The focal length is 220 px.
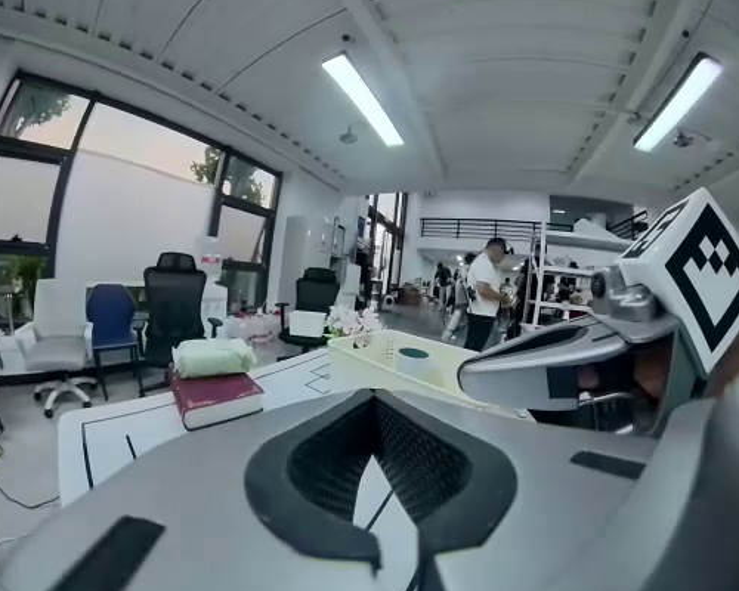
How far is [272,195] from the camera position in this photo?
3.04 meters

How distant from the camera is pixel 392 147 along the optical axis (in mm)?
2658

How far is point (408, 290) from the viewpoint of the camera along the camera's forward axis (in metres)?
5.33

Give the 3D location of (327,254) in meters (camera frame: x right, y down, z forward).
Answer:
(-0.631, -0.605, 3.272)

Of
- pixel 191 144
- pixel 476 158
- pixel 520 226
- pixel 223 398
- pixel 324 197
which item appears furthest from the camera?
pixel 520 226

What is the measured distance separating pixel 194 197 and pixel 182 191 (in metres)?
0.15

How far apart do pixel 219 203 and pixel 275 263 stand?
113.4 centimetres

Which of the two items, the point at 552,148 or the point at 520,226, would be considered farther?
the point at 520,226

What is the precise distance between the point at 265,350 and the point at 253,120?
281.9 cm

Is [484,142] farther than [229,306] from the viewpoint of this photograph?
No

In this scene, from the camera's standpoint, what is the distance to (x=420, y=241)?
16.958 ft

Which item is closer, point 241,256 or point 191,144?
point 191,144

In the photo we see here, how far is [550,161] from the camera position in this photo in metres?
2.21

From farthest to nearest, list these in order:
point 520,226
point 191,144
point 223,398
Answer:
point 520,226 → point 191,144 → point 223,398

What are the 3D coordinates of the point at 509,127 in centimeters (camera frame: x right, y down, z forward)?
(153.9, -181.8, 184.4)

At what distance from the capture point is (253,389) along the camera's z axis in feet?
1.34

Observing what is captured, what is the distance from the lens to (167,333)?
4.655 ft

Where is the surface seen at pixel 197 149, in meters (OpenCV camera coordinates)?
(-2.019, -1.675, 1.924)

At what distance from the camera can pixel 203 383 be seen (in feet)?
1.25

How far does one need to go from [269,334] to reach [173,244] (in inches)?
61.86

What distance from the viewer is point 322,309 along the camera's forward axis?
99.29 inches

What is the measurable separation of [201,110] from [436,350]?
118.19 inches

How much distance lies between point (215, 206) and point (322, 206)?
69.70 inches
